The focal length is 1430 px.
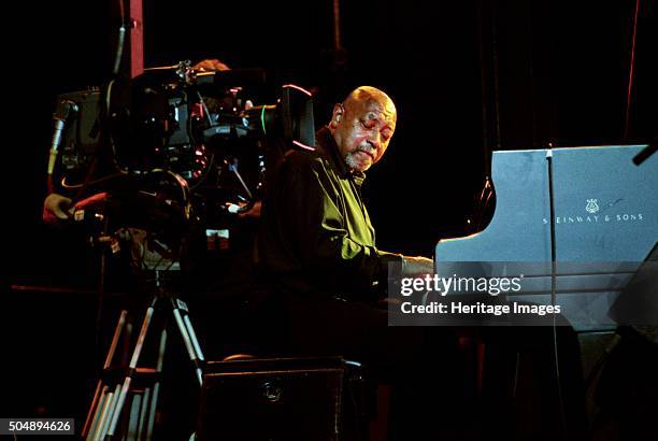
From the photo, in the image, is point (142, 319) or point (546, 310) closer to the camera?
point (546, 310)

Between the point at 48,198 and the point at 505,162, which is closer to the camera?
the point at 505,162

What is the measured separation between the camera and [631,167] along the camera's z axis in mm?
4746

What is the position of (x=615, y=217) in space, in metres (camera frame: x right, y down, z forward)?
(0.94, -0.01, 4.70)

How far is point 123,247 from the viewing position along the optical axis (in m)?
5.91

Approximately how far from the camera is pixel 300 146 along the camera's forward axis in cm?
556

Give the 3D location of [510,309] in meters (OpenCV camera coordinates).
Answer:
(0.62, 0.30, 4.87)

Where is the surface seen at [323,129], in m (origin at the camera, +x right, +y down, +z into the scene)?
(-0.03, -0.42, 6.66)

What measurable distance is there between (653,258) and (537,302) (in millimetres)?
407

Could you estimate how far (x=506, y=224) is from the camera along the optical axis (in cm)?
486

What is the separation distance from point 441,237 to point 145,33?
258 cm

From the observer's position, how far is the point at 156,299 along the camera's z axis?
5.89m

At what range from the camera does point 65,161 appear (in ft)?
19.1

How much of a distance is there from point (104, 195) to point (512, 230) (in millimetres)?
1819

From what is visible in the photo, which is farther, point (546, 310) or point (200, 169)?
point (200, 169)

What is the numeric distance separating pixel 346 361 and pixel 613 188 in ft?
3.48

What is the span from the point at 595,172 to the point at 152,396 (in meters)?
2.26

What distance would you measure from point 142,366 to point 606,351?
13.2 ft

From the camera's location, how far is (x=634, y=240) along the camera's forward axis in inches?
184

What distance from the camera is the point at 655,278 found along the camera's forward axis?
4566 mm

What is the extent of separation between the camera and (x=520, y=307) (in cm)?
482
